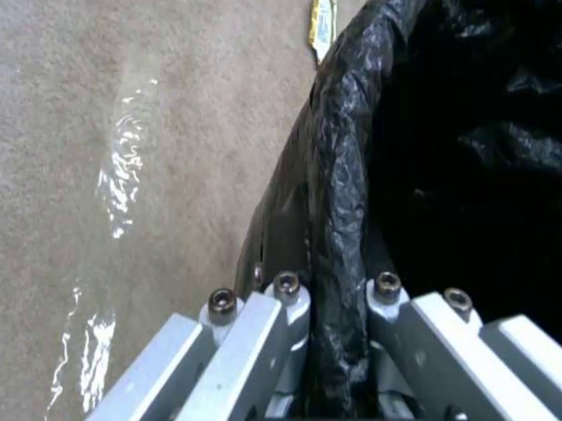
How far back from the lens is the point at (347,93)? About 106 mm
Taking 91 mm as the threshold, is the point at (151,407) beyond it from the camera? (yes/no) No
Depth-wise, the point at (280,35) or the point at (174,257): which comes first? The point at (174,257)
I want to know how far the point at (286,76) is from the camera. About 582 mm
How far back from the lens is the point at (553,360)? About 66 mm
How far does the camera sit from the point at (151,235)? About 375 mm
